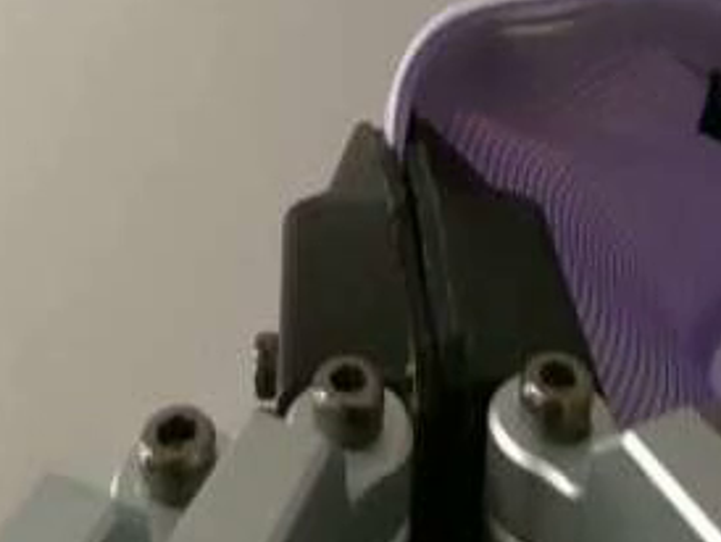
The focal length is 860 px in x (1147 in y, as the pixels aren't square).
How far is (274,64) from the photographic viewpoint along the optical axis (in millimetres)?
781

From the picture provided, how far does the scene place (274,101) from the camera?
79.8 centimetres

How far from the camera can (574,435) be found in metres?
0.10

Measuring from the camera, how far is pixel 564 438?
96 millimetres

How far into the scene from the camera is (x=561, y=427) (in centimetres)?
9.6

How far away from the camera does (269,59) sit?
0.78m
